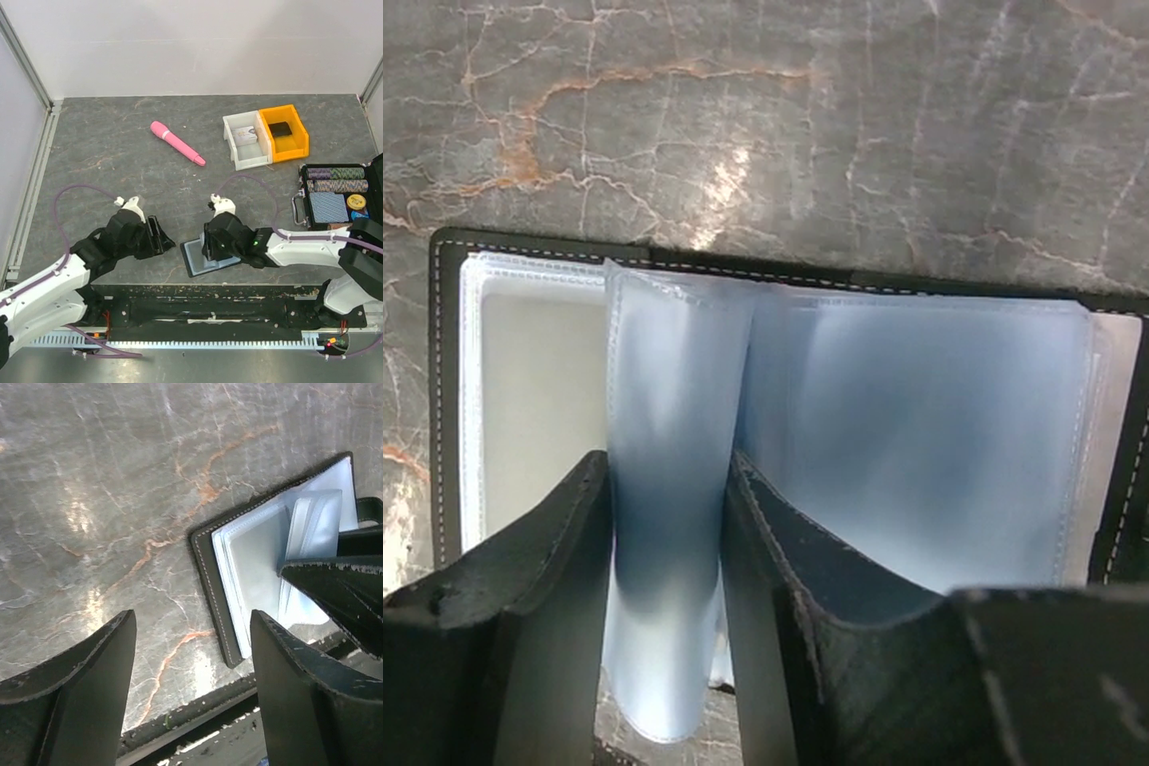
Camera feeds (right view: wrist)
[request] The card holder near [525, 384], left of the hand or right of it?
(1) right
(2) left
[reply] 2
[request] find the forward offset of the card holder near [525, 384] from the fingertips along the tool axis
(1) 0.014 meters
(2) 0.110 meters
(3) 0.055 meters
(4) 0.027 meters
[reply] 4
